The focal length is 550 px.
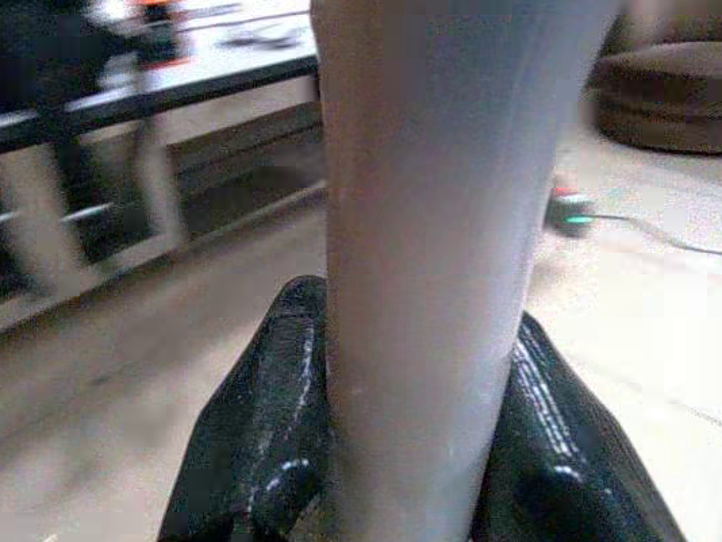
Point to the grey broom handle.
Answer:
(442, 199)

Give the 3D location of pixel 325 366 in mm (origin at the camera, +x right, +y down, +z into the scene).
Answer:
(-4, 12, 67)

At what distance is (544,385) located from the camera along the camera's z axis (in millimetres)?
65

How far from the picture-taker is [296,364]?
2.62 inches

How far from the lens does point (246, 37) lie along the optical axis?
2.666ft

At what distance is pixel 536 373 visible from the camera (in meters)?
0.067

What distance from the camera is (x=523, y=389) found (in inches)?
2.57

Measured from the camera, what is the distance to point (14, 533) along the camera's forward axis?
0.844 meters

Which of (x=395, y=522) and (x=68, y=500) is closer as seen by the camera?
(x=395, y=522)

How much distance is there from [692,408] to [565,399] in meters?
1.132

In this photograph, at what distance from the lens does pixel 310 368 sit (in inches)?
2.61

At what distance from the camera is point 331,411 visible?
65mm

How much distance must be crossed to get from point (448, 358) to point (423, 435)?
10 millimetres

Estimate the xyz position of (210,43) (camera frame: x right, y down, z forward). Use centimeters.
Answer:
(-21.6, -32.5, 77.2)

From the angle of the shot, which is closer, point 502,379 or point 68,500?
point 502,379
